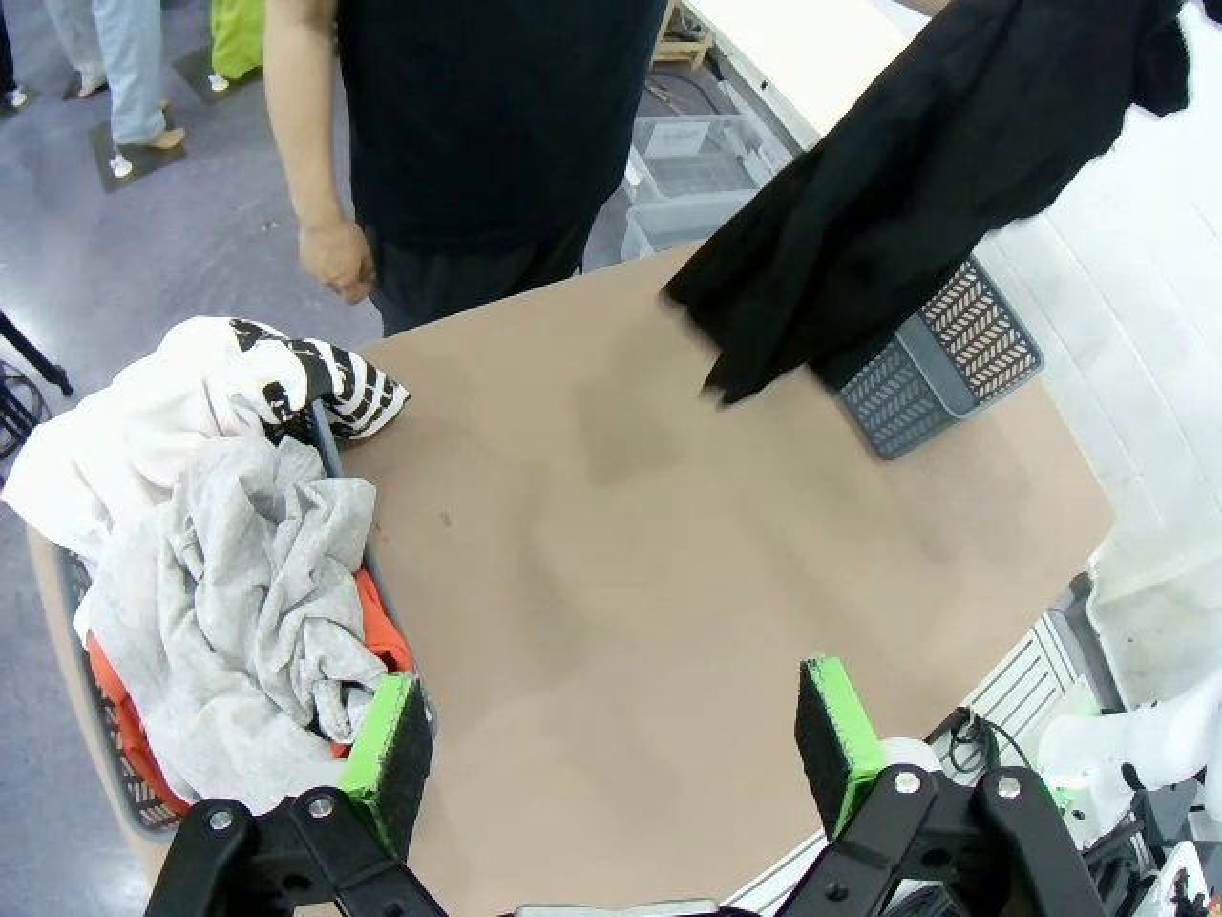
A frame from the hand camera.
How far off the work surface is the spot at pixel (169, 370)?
0.137 m
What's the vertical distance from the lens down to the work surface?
0.564 m
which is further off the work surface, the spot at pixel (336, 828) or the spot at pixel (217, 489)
the spot at pixel (336, 828)
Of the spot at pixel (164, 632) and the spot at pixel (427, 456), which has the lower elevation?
the spot at pixel (427, 456)
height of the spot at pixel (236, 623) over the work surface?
0.168 m
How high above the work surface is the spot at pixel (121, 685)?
0.131 m
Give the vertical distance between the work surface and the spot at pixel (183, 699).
0.145 m
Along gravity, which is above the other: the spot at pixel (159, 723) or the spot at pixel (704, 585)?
the spot at pixel (159, 723)
